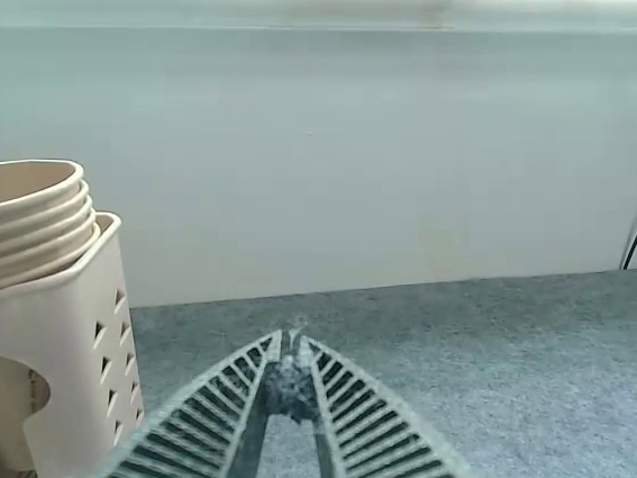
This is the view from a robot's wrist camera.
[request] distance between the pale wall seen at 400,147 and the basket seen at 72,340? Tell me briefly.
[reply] ~34.4 cm
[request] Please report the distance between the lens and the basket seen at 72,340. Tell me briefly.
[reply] Approximately 18.1 cm.
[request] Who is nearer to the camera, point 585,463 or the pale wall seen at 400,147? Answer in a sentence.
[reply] The nearer one is point 585,463.
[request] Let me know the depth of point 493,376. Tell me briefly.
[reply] 37.5 cm, roughly.
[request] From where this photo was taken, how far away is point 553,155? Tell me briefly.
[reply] Maybe 48.7 cm.
